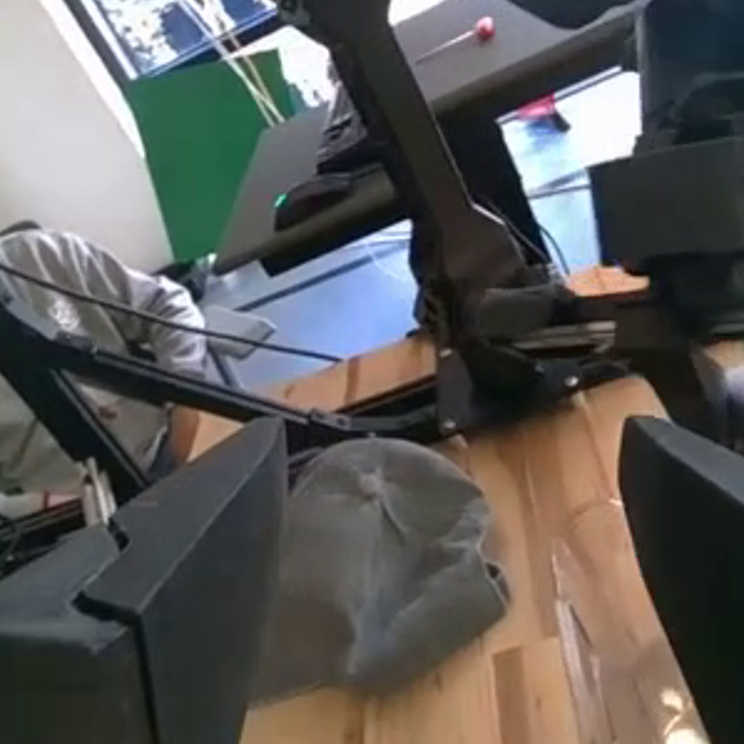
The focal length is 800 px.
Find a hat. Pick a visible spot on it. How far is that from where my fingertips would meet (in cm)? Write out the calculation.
Where the fingertips would meet: at (462, 444), depth ≈ 10.9 cm
Hat: at (389, 581), depth ≈ 54.4 cm
Forward = object depth - fingertip depth = 54.4 - 10.9 = 43.5 cm
Right of the fingertips ≈ -0.7 cm
Down from the fingertips ≈ 16.7 cm
Straight-line distance = √(forward² + right² + down²) = √(43.5² + (-0.7)² + 16.7²) = 46.6 cm
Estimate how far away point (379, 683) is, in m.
0.522
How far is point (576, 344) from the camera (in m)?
0.318
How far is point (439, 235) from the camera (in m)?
0.579
